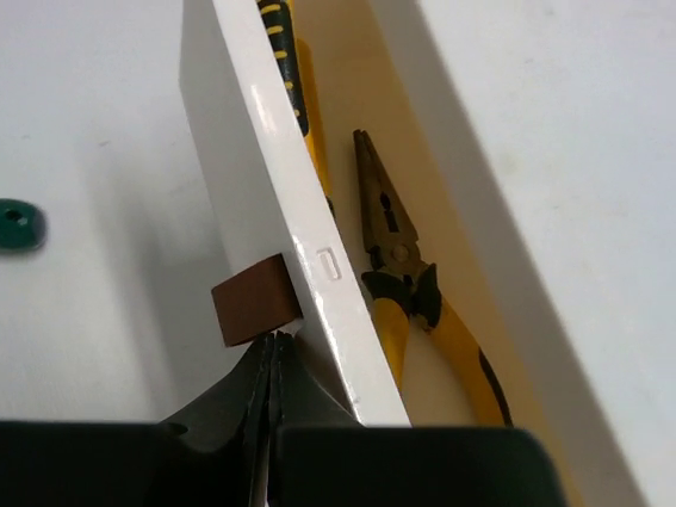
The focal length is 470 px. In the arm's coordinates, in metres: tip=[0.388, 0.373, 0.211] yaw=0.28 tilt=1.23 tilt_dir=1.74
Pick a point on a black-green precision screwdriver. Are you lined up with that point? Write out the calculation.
Black-green precision screwdriver: pixel (1, 226)
Going straight down, the gripper lands at: (275, 345)
Offset right in the picture ≈ -0.137 m
Offset up in the picture ≈ 0.099 m
Picture right, in the arm's axes = (cos(yaw), sin(yaw)) = (cos(0.28), sin(0.28)) = (0.961, 0.276)
Picture up, in the arm's axes = (-sin(yaw), cos(yaw)) = (-0.276, 0.961)
Move = offset right · picture right + offset up · picture up = -0.137 · (0.961, 0.276) + 0.099 · (-0.276, 0.961) = (-0.159, 0.057) m
Goal = tip + move = (0.388, 0.373) + (-0.159, 0.057) = (0.229, 0.430) m
Distance to move = √((-0.159)² + 0.057²) = 0.169 m
Lined up (within 0.02 m)? 0.169 ≥ 0.02, so no
